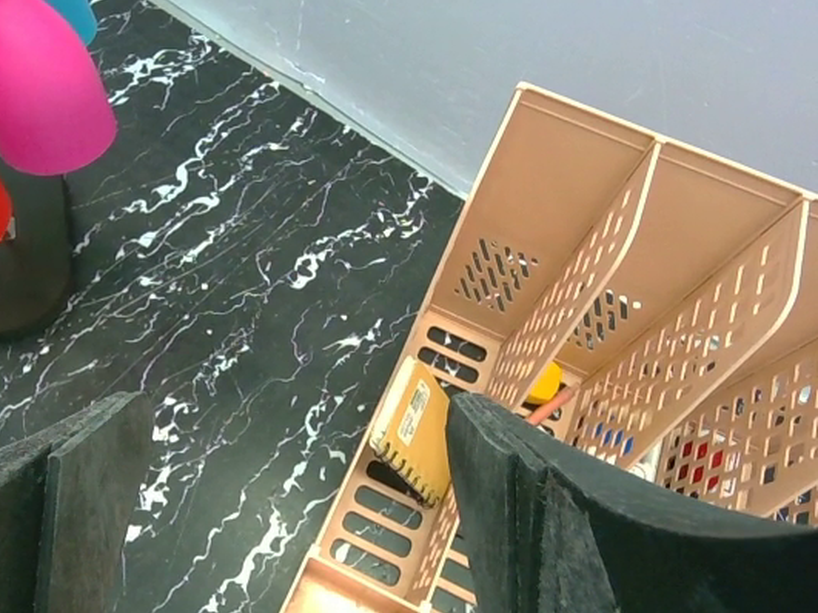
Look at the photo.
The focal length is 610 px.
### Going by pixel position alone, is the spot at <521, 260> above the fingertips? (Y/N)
Y.

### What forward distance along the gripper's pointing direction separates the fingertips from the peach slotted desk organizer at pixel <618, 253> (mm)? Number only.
142

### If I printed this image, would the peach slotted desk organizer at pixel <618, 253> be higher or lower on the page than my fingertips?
Higher.

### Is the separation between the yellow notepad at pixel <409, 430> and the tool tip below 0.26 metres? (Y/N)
N.

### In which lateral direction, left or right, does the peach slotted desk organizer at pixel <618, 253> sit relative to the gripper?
right

